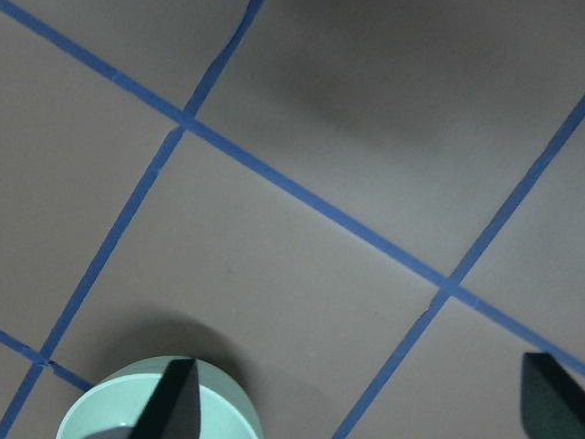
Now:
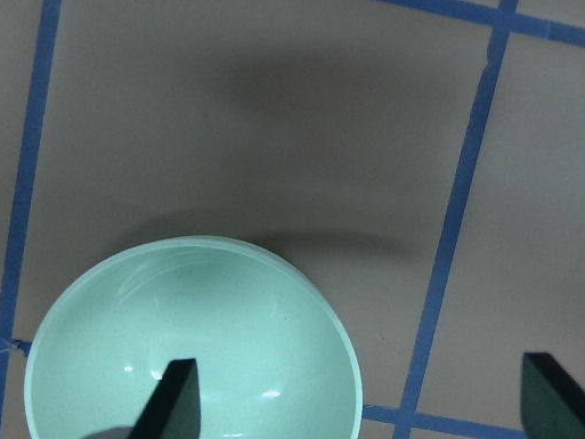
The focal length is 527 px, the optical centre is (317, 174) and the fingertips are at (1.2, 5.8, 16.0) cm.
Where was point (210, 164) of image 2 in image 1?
[222, 299]
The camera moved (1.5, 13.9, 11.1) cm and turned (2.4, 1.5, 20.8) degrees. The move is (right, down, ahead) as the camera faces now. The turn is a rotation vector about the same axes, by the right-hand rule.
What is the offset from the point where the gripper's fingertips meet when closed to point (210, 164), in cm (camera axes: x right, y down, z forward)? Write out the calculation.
In image 1: (222, 299)
Lens distortion: small
With the camera's turn undone = (222, 299) rotated by (-2.4, -1.5, -20.8) degrees = (262, 351)
Shift in y = 351 − 164 = 187 px
Pixels from centre = 351 − 174 = 177 px
Depth = (focal length × move down − pixels from centre × move ahead) / shift = (527 × 13.9 − 177 × 11.1) / 187 = (7325.3 − 1964.7) / 187 = 5360.6 / 187 = 28.7 cm
Right of the camera = (x − centre x) × depth / focal length = (210 − 317) × 28.7 / 527 = -5.8 cm
Down from the camera = (y − centre y) × depth / focal length = (164 − 174) × 28.7 / 527 = -0.5 cm
Offset = (right, down, depth) − fingertips = (-5.8, -0.5, 28.7) − (1.2, 5.8, 16.0) = (-7.0, -6.3, 12.7) cm
Is that point where the fingertips would close? no
